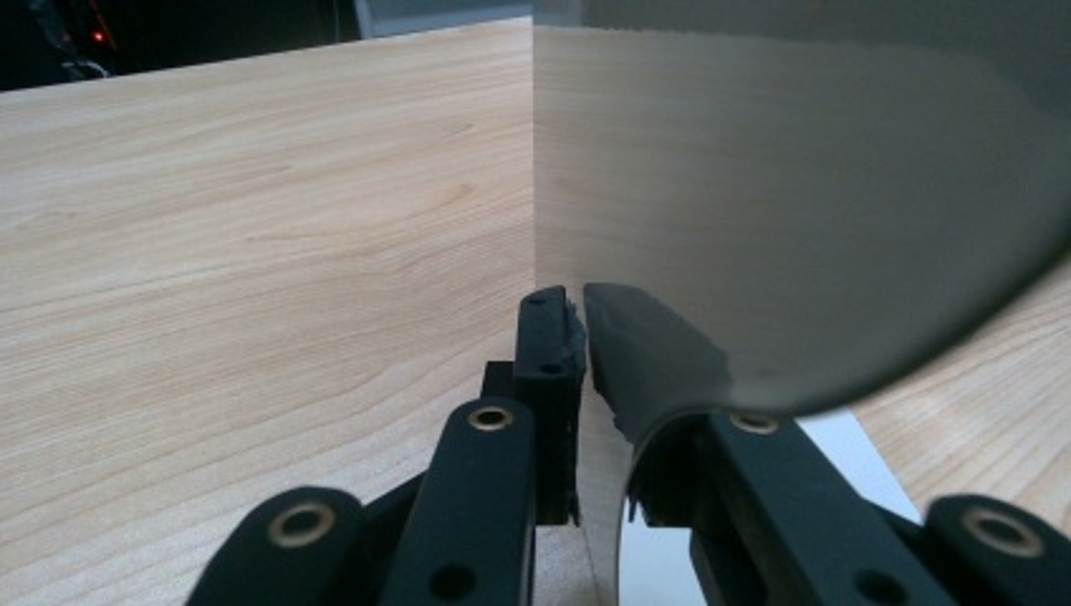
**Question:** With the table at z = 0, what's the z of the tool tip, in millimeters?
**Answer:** I'd estimate 52 mm.

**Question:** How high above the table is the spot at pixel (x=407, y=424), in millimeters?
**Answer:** Its height is 0 mm.

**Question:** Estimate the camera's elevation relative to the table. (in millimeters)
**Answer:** It's 135 mm up.

